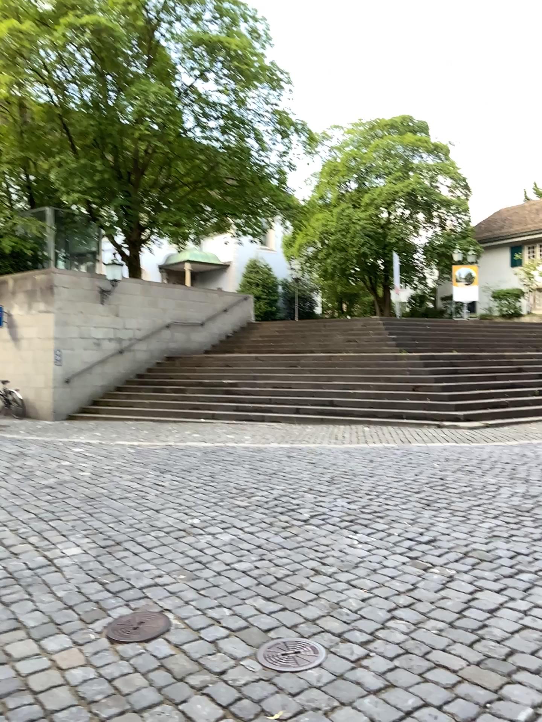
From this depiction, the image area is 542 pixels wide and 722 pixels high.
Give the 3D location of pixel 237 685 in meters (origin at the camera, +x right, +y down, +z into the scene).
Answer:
(-0.14, 1.30, 2.39)

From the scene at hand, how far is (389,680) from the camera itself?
2.40 m

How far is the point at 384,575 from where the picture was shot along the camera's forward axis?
11.4 ft

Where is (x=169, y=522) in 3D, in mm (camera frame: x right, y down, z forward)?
(-788, 1250, 4621)

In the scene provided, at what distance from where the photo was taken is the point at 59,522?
4.64 m

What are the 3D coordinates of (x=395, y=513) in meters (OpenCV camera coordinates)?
(0.96, 1.21, 4.72)

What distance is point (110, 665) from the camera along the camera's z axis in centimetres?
257

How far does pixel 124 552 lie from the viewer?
3949 mm

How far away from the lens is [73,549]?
4012 mm

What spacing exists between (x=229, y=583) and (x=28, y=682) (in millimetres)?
1212

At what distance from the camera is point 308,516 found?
4742 mm

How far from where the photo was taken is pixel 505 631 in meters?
2.75

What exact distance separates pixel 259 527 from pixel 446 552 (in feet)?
4.48

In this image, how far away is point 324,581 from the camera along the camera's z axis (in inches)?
135
